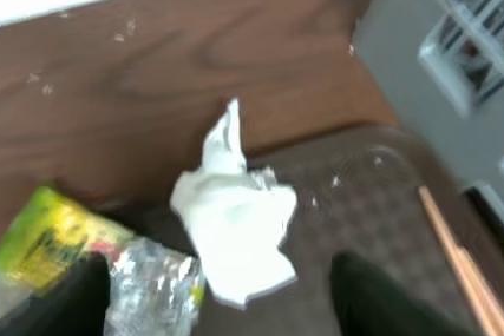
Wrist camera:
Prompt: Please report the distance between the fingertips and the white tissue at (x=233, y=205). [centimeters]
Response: approx 15.5cm

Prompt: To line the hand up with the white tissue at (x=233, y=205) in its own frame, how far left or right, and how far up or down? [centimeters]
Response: right: 0.8cm / down: 7.9cm

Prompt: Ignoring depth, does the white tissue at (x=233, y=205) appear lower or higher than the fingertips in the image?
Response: higher

